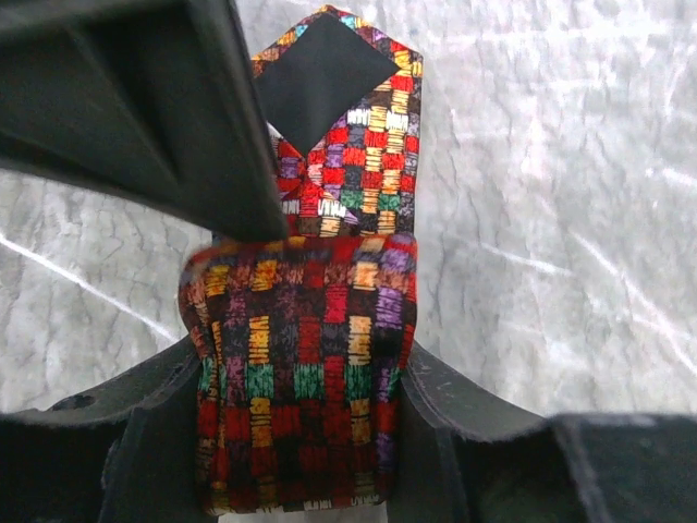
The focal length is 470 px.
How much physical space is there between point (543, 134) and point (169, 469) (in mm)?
162

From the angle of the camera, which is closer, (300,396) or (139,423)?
(139,423)

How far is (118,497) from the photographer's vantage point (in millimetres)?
59

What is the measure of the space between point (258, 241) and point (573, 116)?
129 mm

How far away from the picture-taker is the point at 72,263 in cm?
17.0

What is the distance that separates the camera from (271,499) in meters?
0.100

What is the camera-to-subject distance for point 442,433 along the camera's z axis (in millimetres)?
62

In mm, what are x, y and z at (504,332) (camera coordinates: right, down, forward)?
(51, 23, 155)

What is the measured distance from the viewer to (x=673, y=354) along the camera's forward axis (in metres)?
0.151

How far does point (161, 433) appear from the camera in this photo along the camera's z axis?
7.3 centimetres

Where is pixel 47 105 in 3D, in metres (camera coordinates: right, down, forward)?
(-0.056, -0.029, 0.084)

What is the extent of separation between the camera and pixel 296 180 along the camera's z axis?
0.528 ft

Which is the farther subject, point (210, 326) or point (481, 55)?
point (481, 55)

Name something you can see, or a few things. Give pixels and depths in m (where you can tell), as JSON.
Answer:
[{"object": "marbled tabletop", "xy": [575, 218], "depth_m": 0.165}, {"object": "tie", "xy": [298, 436]}]

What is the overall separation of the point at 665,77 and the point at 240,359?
7.22 inches

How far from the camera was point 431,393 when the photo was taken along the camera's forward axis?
8.2 cm

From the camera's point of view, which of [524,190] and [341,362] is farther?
[524,190]

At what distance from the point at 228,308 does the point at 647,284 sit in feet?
0.445
